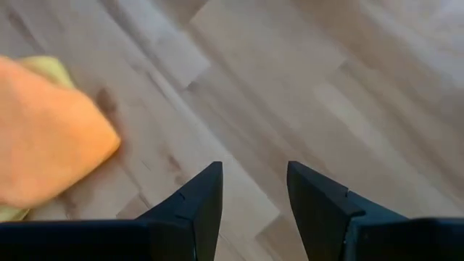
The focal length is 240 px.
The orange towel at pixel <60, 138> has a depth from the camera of 216 mm.
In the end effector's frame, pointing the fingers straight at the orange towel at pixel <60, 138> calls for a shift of 174 mm left and 26 mm down.
